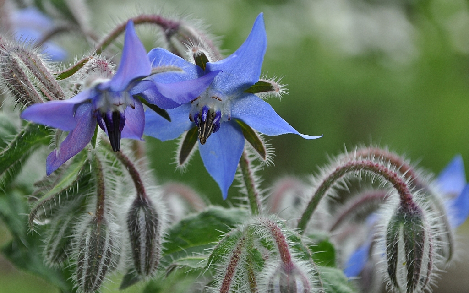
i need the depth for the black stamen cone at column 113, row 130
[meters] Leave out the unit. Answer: 0.104
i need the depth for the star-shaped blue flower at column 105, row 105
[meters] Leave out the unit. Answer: 0.102
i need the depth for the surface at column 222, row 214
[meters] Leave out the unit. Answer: 0.133
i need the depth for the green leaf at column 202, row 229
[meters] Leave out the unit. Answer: 0.133
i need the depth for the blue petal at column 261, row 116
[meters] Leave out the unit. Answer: 0.113
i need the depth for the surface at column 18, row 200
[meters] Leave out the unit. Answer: 0.133
